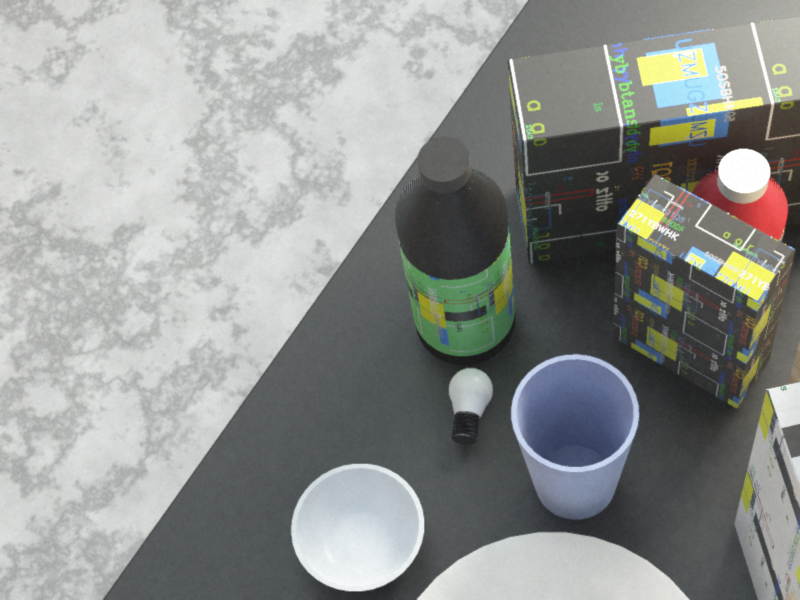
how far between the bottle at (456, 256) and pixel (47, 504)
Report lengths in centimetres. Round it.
116 centimetres.
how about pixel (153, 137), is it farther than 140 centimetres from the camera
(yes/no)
Yes.
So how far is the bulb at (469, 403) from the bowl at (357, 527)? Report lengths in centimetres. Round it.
11 centimetres.
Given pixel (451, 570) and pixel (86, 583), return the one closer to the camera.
Pixel (451, 570).
